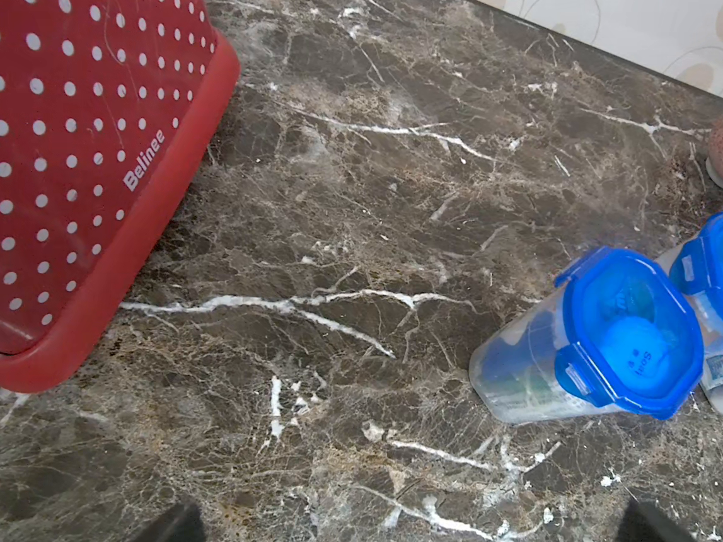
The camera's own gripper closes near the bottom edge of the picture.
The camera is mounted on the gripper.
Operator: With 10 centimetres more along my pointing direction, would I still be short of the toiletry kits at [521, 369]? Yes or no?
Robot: Yes.
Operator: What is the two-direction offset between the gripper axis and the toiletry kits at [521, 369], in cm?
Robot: Right: 7.2 centimetres, then down: 7.8 centimetres.
